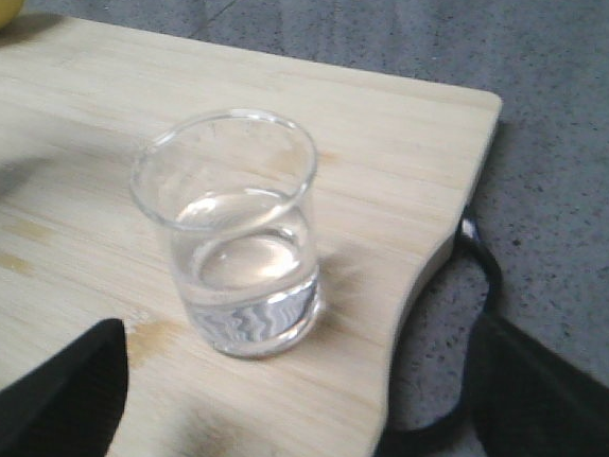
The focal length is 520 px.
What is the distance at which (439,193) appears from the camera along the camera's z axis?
206 millimetres

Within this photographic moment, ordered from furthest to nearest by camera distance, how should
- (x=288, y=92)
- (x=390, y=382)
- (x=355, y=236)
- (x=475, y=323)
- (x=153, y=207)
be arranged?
1. (x=288, y=92)
2. (x=355, y=236)
3. (x=390, y=382)
4. (x=153, y=207)
5. (x=475, y=323)

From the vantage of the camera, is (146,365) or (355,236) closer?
(146,365)

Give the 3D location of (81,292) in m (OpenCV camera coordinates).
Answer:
(-0.077, 0.022, 0.182)

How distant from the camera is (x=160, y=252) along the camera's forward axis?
193 mm

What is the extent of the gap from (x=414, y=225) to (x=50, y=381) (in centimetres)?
13.9

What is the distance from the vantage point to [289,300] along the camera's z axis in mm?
162

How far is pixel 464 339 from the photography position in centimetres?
17.8

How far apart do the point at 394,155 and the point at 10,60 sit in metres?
0.243

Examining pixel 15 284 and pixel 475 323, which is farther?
pixel 15 284

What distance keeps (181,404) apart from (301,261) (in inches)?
2.12

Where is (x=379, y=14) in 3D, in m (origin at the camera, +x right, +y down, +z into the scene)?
(0.054, -0.155, 0.373)

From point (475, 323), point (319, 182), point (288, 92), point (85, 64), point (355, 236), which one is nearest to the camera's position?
point (475, 323)

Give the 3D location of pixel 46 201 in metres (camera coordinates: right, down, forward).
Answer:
(-0.108, -0.011, 0.218)

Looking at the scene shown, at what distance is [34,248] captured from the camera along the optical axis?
19.9 cm

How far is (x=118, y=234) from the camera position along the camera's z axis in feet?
0.660

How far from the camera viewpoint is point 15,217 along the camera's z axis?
0.212 metres

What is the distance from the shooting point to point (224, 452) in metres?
0.139

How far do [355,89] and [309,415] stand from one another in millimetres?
174

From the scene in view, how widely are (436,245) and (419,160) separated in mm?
50

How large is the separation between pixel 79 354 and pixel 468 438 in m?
0.114

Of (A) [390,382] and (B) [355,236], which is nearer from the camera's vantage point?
(A) [390,382]

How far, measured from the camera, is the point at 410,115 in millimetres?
246
